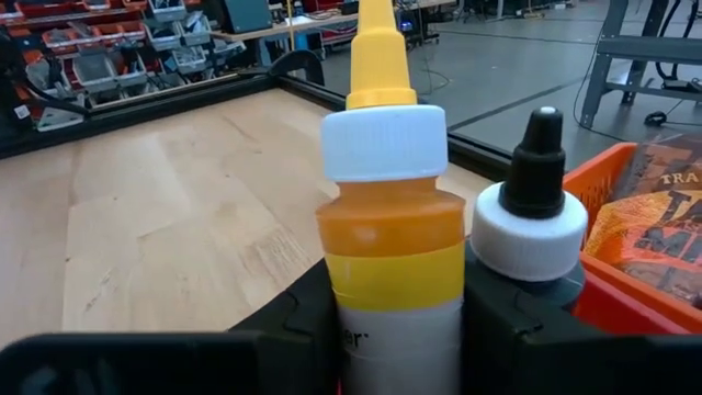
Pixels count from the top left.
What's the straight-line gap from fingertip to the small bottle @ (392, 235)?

1.8 in.

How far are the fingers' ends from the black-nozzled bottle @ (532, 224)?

1.7 in.

